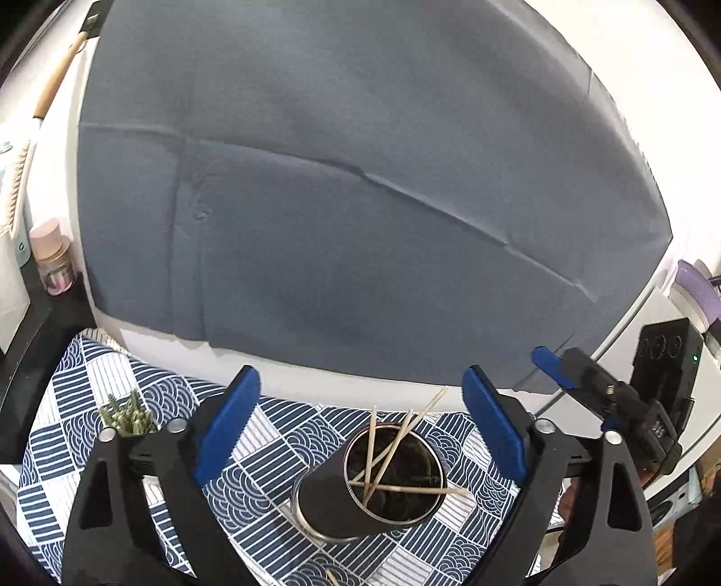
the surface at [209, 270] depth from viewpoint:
30cm
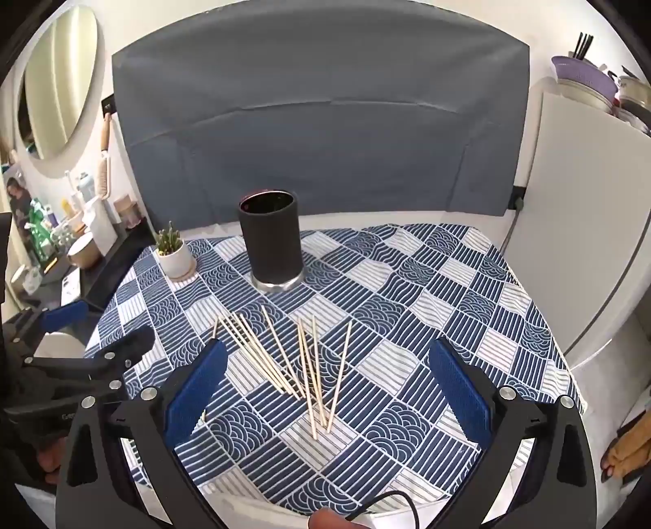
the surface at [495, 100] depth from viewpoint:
44cm
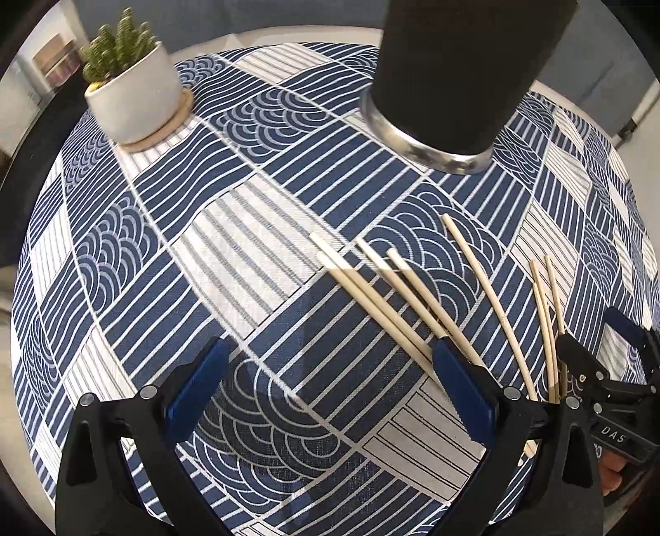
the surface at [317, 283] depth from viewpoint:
12cm
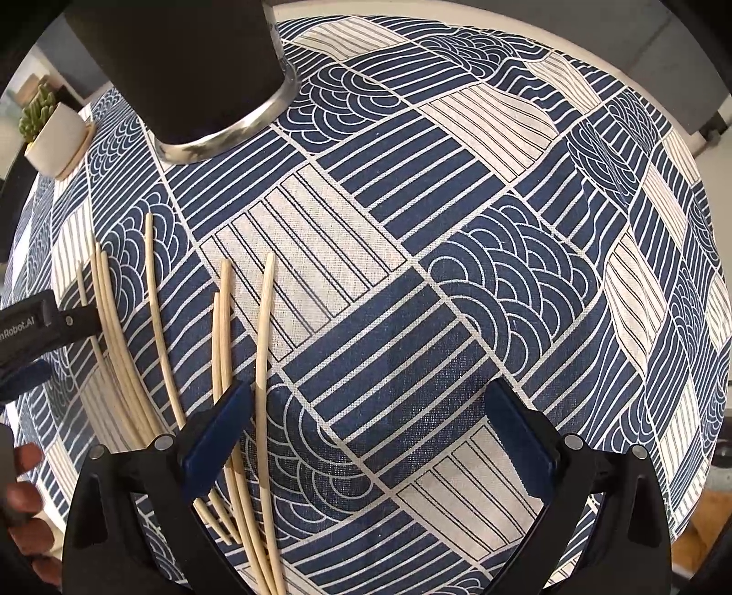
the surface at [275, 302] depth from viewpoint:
12cm
